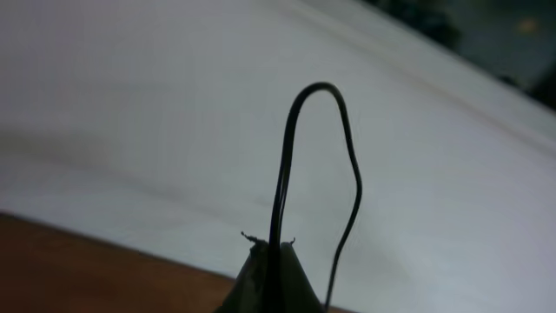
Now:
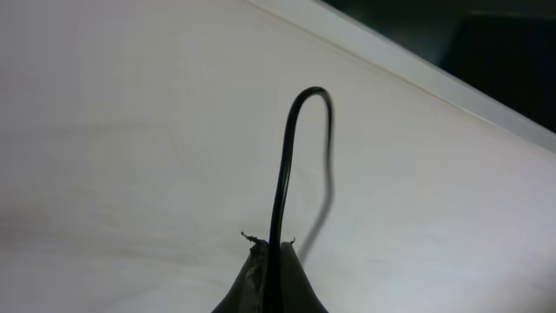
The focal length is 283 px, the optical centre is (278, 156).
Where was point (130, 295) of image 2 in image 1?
[160, 230]
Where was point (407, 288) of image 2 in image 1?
[412, 291]
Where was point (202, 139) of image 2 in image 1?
[221, 120]
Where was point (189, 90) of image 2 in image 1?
[212, 78]
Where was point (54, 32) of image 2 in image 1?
[113, 25]
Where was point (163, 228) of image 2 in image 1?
[187, 185]
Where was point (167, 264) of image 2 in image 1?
[188, 214]
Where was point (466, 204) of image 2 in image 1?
[491, 227]
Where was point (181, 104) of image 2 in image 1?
[204, 89]
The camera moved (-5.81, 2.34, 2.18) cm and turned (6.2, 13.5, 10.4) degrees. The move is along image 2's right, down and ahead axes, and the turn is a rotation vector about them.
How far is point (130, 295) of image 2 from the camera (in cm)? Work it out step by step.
In image 1: (160, 230)
Lens distortion: small
Corrected for the turn = (160, 230) rotated by (-6.2, -13.5, -10.4) degrees = (87, 308)
Shift in x = 87 − 130 = -43 px
Pixels from centre = 87 − 278 = -191 px
Depth = (focal length × move right − pixels from centre × move ahead) ÷ shift = (283 × (-5.81) − (-191) × 2.18) ÷ (-43) = (-1644.23 − (-416.38)) ÷ (-43) = -1227.85 ÷ (-43) = 28.6 cm
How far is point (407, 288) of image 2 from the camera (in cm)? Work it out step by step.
In image 1: (412, 291)
Lens distortion: small
Corrected for the turn = (412, 291) rotated by (-6.2, -13.5, -10.4) degrees = (366, 296)
Shift in x = 366 − 407 = -41 px
Pixels from centre = 366 − 278 = 88 px
Depth = (focal length × move right − pixels from centre × move ahead) ÷ shift = (283 × (-5.81) − 88 × 2.18) ÷ (-41) = (-1644.23 − 191.84) ÷ (-41) = -1836.07 ÷ (-41) = 44.8 cm
